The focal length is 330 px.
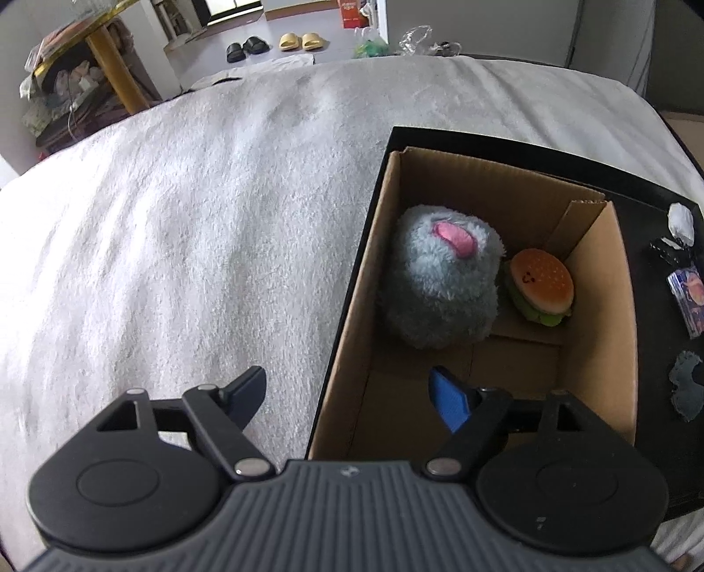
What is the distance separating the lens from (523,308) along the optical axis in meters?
0.196

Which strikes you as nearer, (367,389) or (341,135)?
(367,389)

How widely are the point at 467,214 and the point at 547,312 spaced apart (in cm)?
8.4

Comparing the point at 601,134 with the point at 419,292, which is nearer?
the point at 419,292

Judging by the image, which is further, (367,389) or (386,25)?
(386,25)

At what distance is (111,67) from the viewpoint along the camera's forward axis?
1.971 ft

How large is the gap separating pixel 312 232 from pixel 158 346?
0.562 feet

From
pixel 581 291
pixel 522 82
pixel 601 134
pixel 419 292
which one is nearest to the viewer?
pixel 419 292

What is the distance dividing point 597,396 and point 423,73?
1.490 feet

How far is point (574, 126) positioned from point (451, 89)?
177 millimetres

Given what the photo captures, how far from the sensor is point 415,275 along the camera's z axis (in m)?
0.148

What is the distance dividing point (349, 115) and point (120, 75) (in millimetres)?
884

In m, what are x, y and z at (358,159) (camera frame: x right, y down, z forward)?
(0.011, -0.138, 0.319)

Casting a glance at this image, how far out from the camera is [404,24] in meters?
0.960

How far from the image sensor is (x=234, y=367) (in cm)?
23.1

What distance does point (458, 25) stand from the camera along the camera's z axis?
36.89 inches

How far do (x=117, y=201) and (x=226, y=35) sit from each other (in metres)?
2.251

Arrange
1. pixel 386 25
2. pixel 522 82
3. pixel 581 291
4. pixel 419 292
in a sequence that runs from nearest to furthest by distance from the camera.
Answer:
pixel 419 292 → pixel 581 291 → pixel 522 82 → pixel 386 25

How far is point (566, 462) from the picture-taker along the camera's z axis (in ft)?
0.171

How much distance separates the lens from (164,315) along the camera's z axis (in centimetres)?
26.5

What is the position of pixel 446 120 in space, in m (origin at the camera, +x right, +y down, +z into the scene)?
(0.117, -0.206, 0.339)

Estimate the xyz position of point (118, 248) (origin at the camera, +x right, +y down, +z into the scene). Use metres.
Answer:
(-0.280, -0.054, 0.324)

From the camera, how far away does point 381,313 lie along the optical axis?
18.1cm
